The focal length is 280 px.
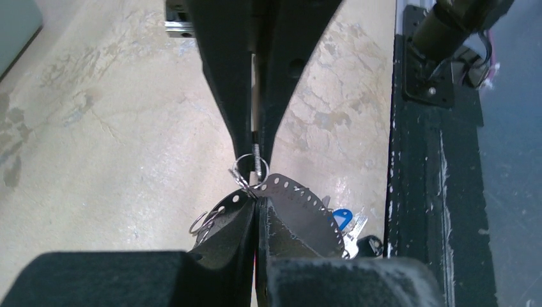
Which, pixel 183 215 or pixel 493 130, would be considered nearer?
pixel 183 215

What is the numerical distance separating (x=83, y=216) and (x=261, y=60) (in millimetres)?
247

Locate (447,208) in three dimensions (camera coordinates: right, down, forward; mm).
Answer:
(192, 58, 302)

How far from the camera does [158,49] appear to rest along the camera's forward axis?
35.3 cm

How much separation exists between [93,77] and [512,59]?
604mm

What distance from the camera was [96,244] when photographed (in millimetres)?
246

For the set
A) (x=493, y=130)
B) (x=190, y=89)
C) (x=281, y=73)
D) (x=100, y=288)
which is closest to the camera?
(x=100, y=288)

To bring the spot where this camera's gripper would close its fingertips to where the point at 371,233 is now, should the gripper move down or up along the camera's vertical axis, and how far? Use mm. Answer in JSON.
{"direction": "down", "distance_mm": 56}

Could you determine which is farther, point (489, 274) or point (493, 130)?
point (493, 130)

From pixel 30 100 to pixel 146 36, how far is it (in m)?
0.15

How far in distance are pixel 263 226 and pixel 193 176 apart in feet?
0.66

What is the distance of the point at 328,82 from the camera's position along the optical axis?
368mm

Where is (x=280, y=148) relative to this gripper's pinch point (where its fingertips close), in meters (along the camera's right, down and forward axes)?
(0.014, -0.032, 0.166)

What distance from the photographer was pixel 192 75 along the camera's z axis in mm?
342

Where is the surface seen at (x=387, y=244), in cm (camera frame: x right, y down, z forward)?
(11.5, 9.0, 28.1)

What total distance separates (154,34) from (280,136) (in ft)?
0.73

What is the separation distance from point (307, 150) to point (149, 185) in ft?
0.57

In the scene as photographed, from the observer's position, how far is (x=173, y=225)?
0.860 ft

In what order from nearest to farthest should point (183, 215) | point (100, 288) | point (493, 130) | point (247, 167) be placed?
point (100, 288) → point (247, 167) → point (183, 215) → point (493, 130)

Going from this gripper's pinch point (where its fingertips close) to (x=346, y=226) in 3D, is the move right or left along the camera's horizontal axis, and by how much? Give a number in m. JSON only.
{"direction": "right", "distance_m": 0.081}

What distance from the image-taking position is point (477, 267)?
0.909 feet

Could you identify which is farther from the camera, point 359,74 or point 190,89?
point 359,74

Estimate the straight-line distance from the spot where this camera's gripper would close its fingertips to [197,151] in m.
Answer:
0.17

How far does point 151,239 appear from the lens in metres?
0.25

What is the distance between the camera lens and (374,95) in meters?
0.37

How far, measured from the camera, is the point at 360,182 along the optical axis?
310mm

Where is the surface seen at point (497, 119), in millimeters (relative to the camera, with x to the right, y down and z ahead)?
(303, -50, 371)
